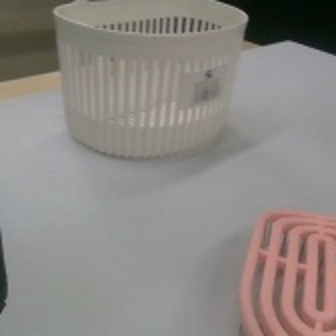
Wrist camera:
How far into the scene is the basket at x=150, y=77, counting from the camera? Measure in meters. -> 0.309 m.
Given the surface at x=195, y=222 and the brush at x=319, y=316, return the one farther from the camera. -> The surface at x=195, y=222.
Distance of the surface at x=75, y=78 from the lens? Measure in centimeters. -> 32.9 cm.
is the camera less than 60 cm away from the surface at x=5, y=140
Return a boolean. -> True
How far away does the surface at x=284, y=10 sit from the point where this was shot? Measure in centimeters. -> 116.4 cm.
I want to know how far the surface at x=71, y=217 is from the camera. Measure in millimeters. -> 282 mm.
